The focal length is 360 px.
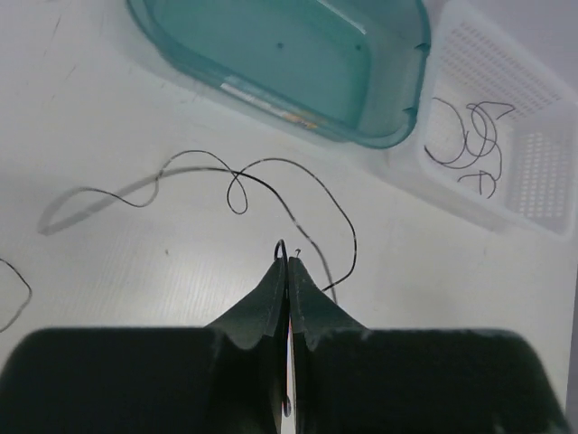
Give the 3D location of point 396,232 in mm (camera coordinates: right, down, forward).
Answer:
(177, 15, 533)

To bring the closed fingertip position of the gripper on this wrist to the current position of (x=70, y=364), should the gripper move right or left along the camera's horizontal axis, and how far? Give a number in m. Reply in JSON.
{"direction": "left", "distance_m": 0.016}

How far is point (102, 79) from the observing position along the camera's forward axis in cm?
38.4

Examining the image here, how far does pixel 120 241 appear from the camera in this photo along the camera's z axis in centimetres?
38.1

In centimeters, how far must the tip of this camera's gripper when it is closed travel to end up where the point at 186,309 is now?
28.7

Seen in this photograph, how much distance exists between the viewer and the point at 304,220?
1.547ft

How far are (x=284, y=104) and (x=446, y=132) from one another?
13.69 inches

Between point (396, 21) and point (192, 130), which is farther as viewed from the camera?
point (396, 21)

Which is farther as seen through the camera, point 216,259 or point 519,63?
point 519,63

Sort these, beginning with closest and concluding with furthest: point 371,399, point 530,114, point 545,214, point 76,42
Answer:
point 371,399 < point 76,42 < point 545,214 < point 530,114

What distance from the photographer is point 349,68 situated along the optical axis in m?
0.52

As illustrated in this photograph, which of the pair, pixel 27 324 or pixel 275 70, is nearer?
pixel 27 324

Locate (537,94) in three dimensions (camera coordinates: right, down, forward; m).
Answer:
(0.444, -0.219, 0.584)

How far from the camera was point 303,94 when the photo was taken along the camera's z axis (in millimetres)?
485

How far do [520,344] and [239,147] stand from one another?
0.43 m

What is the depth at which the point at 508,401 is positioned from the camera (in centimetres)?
2.7

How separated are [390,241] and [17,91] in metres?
0.49

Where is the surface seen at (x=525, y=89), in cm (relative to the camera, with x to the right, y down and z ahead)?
(41.8, -22.6, 57.9)

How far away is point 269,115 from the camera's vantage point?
460mm

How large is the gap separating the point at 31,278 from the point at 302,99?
37.9cm

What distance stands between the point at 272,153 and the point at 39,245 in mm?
276

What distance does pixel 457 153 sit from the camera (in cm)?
59.4

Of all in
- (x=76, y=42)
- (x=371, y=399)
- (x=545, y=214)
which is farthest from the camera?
(x=545, y=214)

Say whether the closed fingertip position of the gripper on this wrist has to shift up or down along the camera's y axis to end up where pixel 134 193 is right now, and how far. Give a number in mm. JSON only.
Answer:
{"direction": "up", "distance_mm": 49}

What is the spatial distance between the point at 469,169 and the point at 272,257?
1.310ft

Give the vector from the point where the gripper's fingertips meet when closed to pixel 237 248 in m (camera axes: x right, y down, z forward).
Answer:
(-0.050, 0.014, 0.283)

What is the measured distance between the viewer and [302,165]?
18.77 inches
